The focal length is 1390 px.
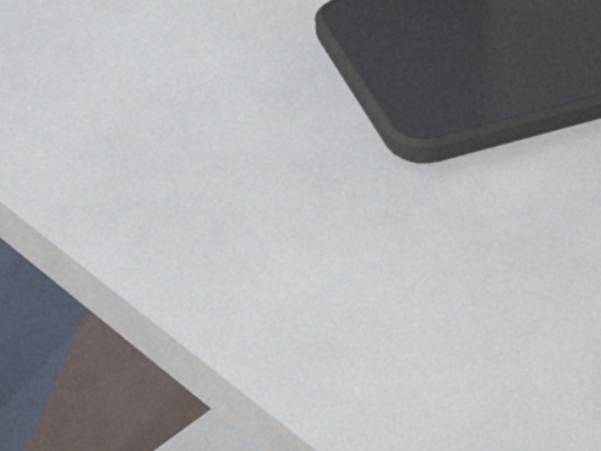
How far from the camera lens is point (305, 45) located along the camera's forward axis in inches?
16.16

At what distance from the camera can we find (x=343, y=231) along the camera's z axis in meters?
0.348

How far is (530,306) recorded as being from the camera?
1.065ft

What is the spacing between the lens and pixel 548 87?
1.229 ft

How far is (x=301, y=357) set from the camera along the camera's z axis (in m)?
0.317

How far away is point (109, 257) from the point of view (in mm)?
346

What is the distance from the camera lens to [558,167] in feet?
1.188

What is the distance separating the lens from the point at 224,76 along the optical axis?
401 mm
